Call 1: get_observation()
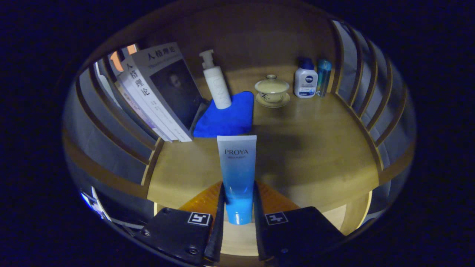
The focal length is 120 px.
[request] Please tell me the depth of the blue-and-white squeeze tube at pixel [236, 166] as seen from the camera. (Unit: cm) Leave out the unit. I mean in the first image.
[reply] 11.6
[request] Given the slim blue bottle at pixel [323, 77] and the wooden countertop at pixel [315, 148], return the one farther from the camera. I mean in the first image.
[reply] slim blue bottle
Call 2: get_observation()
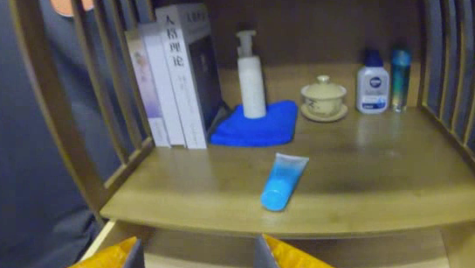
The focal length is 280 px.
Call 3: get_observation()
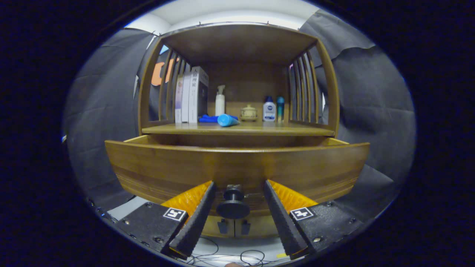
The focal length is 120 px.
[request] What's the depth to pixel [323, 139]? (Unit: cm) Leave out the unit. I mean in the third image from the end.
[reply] 19.4
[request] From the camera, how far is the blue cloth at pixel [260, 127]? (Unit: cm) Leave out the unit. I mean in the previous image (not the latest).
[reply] 47.0
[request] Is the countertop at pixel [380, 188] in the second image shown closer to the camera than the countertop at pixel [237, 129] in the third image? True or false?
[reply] False
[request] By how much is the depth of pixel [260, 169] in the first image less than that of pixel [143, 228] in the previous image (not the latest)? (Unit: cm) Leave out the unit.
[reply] 21.4
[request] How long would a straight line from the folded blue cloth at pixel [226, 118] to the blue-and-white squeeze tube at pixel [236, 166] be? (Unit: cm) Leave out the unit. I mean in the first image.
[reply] 15.8
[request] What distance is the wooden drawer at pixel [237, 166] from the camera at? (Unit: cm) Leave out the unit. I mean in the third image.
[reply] 13.4
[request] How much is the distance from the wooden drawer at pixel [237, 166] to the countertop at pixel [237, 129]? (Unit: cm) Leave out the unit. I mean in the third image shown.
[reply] 13.3
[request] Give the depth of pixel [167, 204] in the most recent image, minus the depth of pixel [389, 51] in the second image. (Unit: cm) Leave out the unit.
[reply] -39.1
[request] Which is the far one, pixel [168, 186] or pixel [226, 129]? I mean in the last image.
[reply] pixel [226, 129]
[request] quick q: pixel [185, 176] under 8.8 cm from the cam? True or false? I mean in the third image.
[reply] False
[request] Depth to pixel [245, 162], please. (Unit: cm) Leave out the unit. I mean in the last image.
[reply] 13.3
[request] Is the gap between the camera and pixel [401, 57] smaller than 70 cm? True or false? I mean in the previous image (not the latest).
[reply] True
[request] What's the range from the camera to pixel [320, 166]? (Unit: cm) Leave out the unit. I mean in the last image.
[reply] 13.8
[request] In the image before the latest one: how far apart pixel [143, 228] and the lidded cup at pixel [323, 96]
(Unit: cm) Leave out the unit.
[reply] 38.6
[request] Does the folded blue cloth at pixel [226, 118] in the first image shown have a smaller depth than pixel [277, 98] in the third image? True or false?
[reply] True
